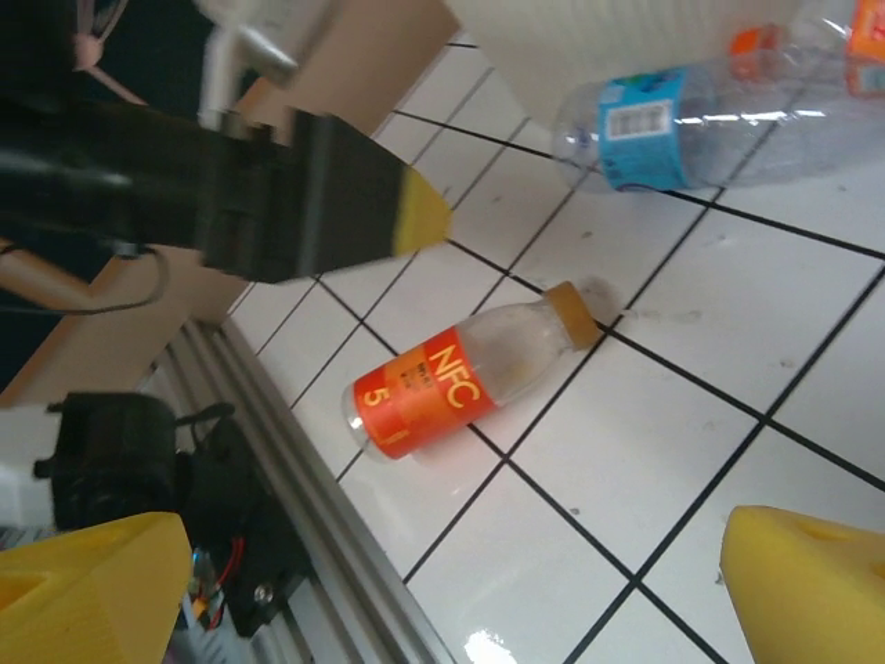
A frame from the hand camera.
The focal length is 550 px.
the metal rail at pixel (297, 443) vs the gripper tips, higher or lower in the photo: Higher.
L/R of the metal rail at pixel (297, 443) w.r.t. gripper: Left.
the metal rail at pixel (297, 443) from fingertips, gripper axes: 12.1 cm to the left, 20.3 cm down and 29.2 cm forward.
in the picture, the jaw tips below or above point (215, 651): Above.
